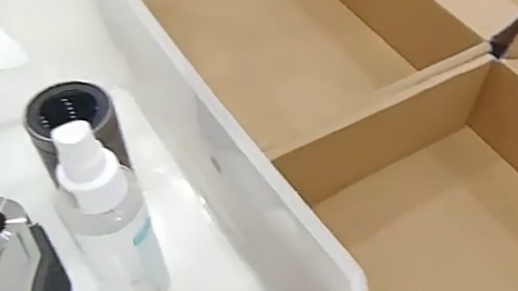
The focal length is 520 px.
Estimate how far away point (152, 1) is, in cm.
48.0
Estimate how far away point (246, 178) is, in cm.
28.4
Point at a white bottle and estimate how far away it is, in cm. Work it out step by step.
Pixel: (110, 224)
Edges: (67, 228), (144, 202)
Span in pixels = √((144 − 67)² + (228 − 202)²) = 81 px
Actual span ≈ 3.6 cm
Depth = focal length × actual span / span in pixels = 520 × 3.6 / 81 = 23.1 cm
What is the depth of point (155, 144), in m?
0.387
